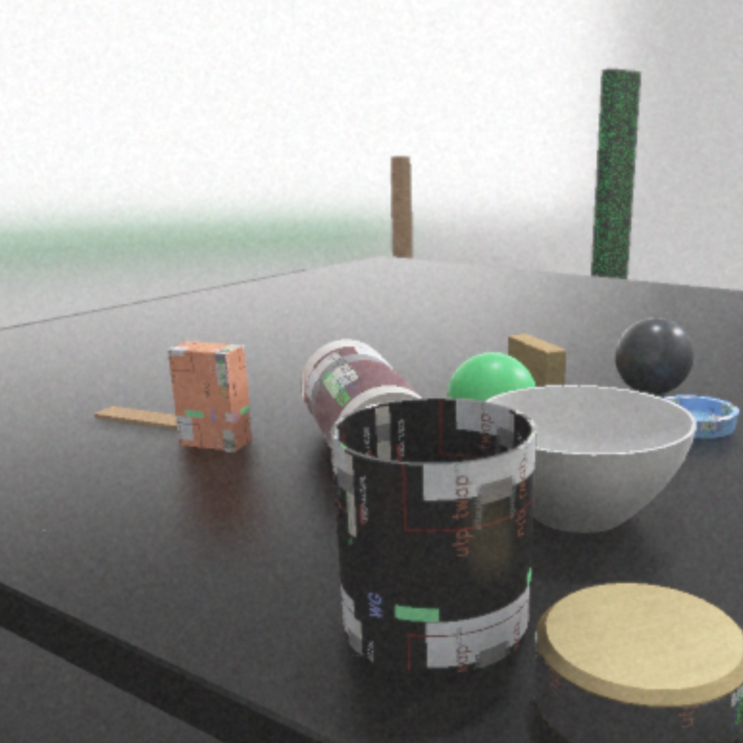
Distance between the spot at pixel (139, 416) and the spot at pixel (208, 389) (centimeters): 11 centimetres
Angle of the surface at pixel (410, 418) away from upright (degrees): 0°
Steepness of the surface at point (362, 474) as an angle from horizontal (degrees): 90°
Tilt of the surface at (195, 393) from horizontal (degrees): 90°
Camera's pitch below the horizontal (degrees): 15°
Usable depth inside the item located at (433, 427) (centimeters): 10 centimetres
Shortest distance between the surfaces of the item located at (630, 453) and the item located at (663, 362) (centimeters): 17 centimetres
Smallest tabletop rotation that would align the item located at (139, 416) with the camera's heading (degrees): 62°
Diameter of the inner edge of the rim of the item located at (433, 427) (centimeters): 9 centimetres
